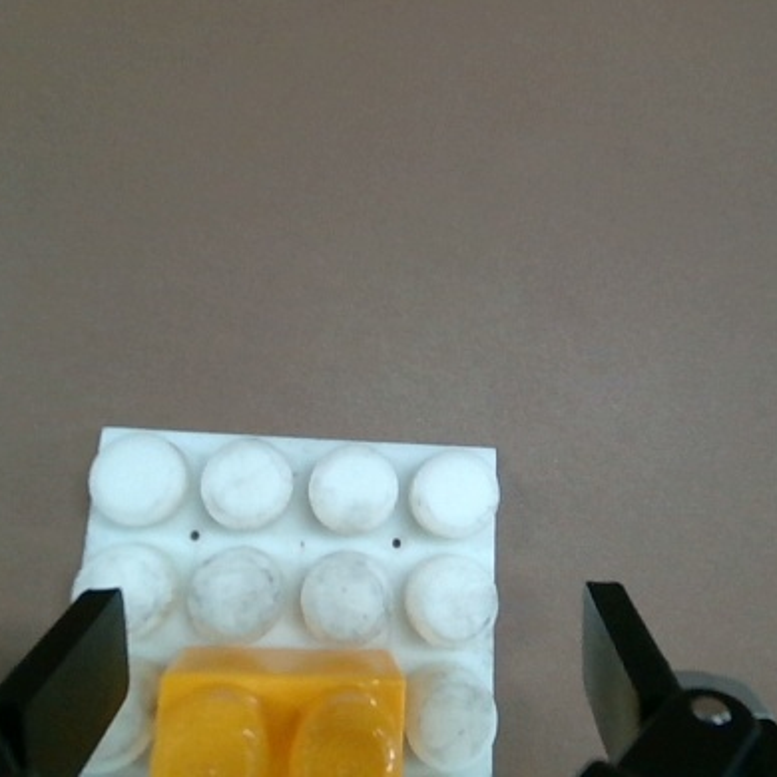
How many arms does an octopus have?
An octopus has eight arms.
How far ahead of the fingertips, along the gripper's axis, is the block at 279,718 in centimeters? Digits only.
2.0
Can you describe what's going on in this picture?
A white studded plate, like a large toy building base, lies on a plain brownish surface with a yellow-orange studded brick on it. Two dark gripper fingers reach in from the lower left and lower right. The upper part of the view is empty.
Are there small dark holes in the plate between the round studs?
Yes, a few small dark holes can be seen between the studs.
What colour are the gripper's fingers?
The gripper's fingers are black.
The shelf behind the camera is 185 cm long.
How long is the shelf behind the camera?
The shelf is 185 cm long.
